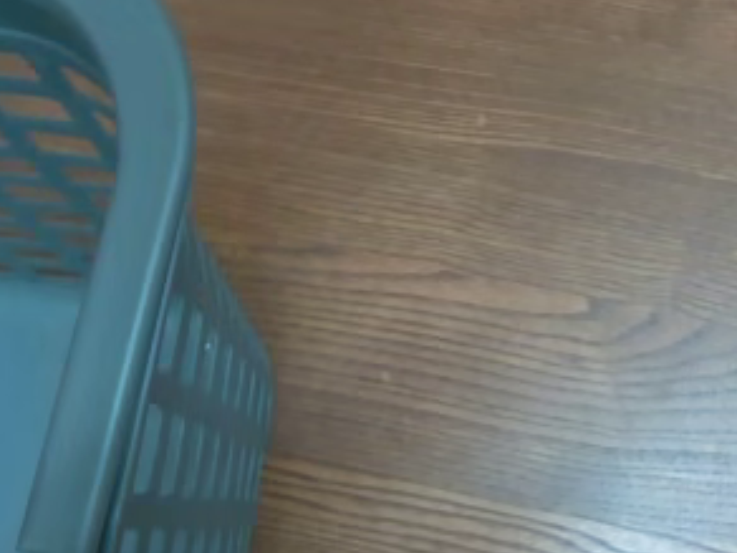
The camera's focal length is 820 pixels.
[request] I'm wondering how far the spot at column 102, row 526 is from the grey plastic lattice basket located at column 145, row 107. [cm]
[reply] 9.2 centimeters
[request] the spot at column 480, row 531 or the grey plastic lattice basket located at column 145, row 107 nearer to camera
[reply] the grey plastic lattice basket located at column 145, row 107
[request] distance camera the spot at column 692, row 321
[cm]
[reply] 44.6 centimeters
[request] Between the spot at column 251, row 526 and the spot at column 210, row 112, which is nearer the lens?
[reply] the spot at column 251, row 526
